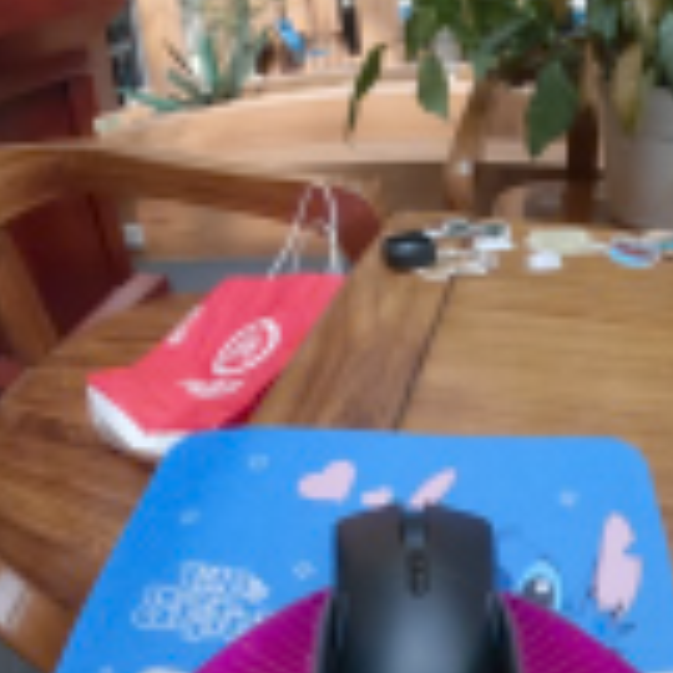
(1) Point to a blue patterned mouse mat, then give the depth in mm. Format: JSON
Solution: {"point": [183, 607], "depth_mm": 204}
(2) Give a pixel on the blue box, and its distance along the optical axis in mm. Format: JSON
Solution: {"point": null, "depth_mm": null}
(3) Can you tell how far point 333,140 is from the camera (mm)? Format: JSON
Solution: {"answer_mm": 1901}
(4) If I'm looking through this camera, how far away is the black computer mouse located at 414,651 (mm)? Format: JSON
Solution: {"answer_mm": 116}
